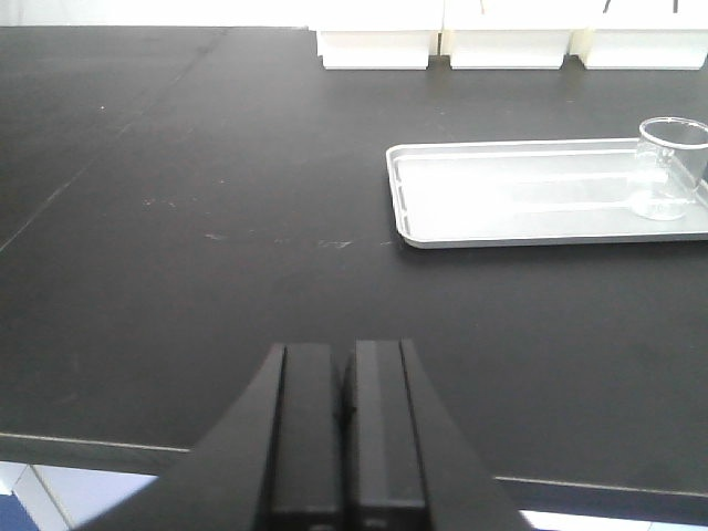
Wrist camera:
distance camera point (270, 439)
Approx. 3.2 inches
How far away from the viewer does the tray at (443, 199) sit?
Approx. 16.5 inches
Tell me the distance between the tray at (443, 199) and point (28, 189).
Approx. 13.5 inches
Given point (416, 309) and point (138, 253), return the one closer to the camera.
Point (416, 309)
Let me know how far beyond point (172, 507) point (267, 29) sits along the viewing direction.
Approx. 31.9 inches
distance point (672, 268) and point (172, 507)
Approx. 14.4 inches
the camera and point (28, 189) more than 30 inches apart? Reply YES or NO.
NO
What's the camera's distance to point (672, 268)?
Approx. 13.8 inches
